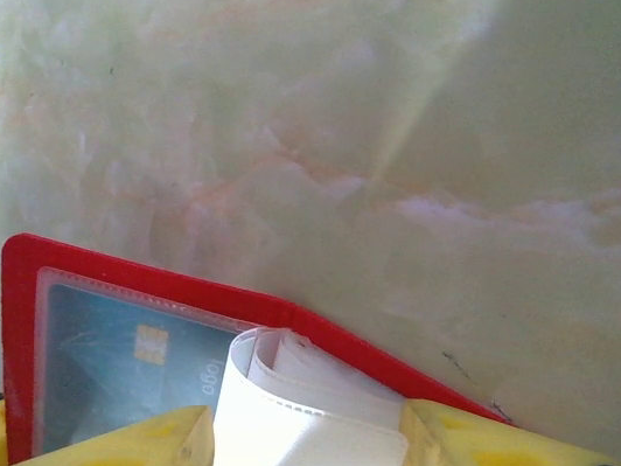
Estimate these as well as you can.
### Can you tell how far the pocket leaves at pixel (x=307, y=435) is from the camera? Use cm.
Roughly 8.7 cm from the viewpoint.

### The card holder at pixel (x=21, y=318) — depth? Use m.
Depth: 0.125 m.

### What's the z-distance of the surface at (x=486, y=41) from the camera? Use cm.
It's roughly 8.4 cm from the lens.

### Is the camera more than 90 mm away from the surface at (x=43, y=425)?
yes

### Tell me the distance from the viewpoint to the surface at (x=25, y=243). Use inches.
The surface at (x=25, y=243) sits about 4.8 in away.

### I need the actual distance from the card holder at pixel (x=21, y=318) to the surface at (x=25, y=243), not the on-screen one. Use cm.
That's roughly 2.2 cm.

